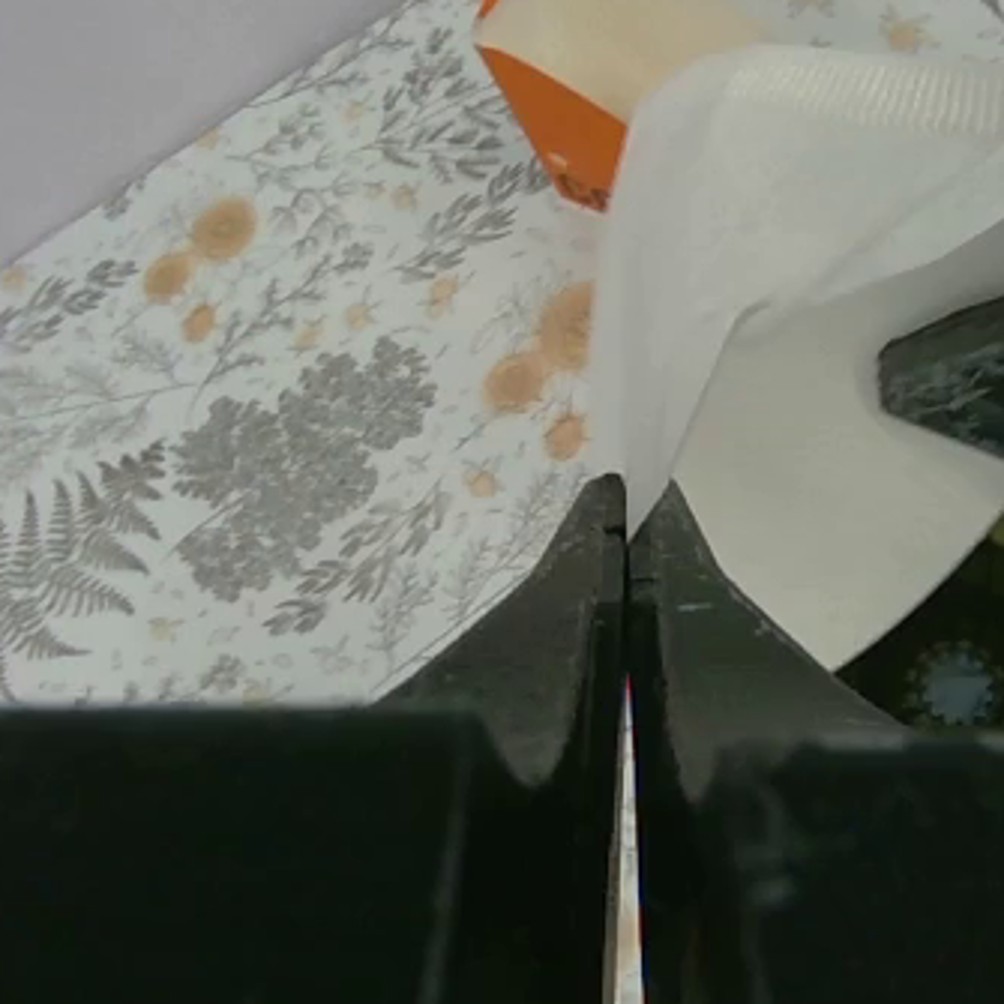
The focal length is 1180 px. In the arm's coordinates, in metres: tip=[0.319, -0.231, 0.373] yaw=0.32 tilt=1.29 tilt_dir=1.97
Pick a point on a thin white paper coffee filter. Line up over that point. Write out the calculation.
Thin white paper coffee filter: pixel (816, 202)
Going straight down, the gripper lands at: (862, 757)
Gap right in the picture ≈ 0.025 m, ignoring height (the point only appears left of the landing spot because of the viewpoint)
Gap up in the picture ≈ 0.047 m
Picture right, in the arm's axes = (cos(yaw), sin(yaw)) = (cos(0.32), sin(0.32)) = (0.949, 0.315)
Picture up, in the arm's axes = (-sin(yaw), cos(yaw)) = (-0.315, 0.949)
Move = gap right × picture right + gap up × picture up = 0.025 × (0.949, 0.315) + 0.047 × (-0.315, 0.949) = (0.009, 0.052) m
Goal = tip + move = (0.319, -0.231) + (0.009, 0.052) = (0.328, -0.179) m
Length of the move = √(0.009² + 0.052²) = 0.053 m
Already lined up (within 0.02 m)? 0.053 ≥ 0.02, so no
